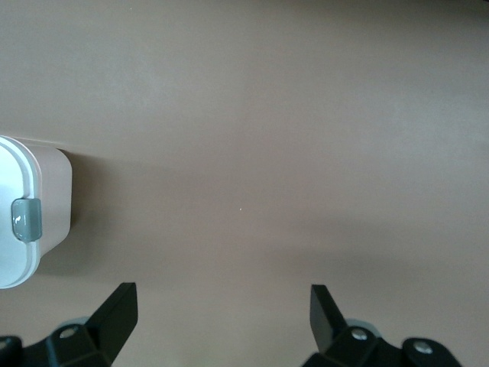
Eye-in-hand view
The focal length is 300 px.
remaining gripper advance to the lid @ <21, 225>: 0.278 metres
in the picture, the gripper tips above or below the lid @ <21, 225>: below
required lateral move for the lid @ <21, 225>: left
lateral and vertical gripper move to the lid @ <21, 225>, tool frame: left 0.326 metres and down 0.034 metres
